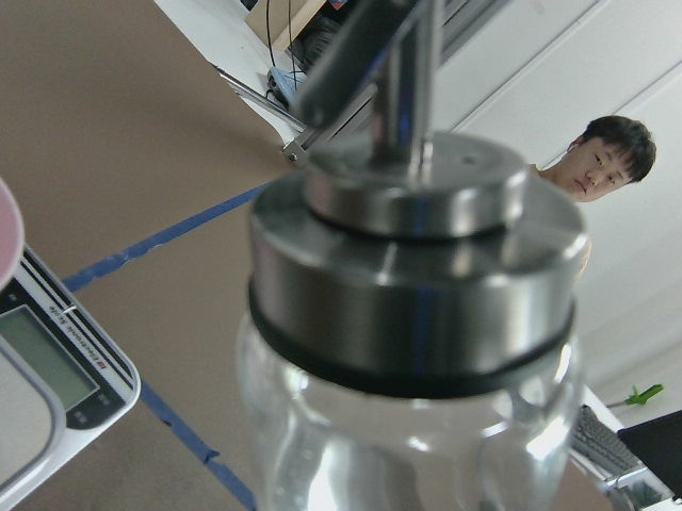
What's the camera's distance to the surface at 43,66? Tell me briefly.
It's about 39.3 cm away.
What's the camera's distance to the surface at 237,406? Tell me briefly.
It's about 32.0 cm away.
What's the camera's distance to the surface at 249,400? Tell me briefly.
It's about 30.8 cm away.
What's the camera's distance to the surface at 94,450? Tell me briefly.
It's about 23.9 cm away.
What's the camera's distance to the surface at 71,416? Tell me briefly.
It's about 22.1 cm away.
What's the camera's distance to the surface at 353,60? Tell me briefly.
It's about 20.9 cm away.
